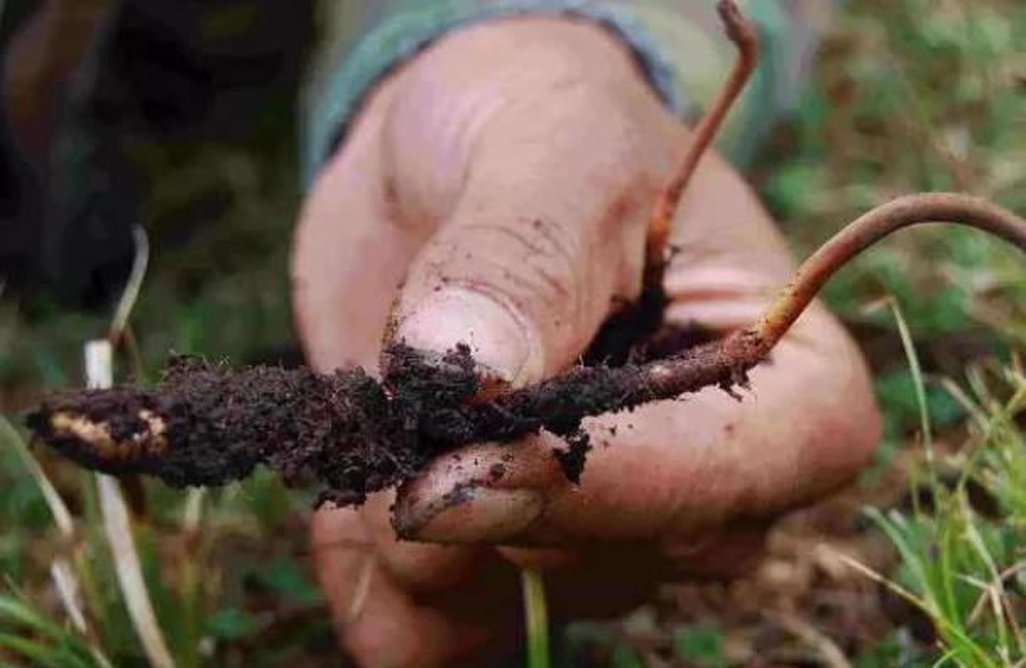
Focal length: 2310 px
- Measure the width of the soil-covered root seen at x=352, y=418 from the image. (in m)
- 0.019 m
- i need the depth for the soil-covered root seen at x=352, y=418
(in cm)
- 34.4 cm
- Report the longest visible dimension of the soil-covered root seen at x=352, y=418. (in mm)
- 105 mm
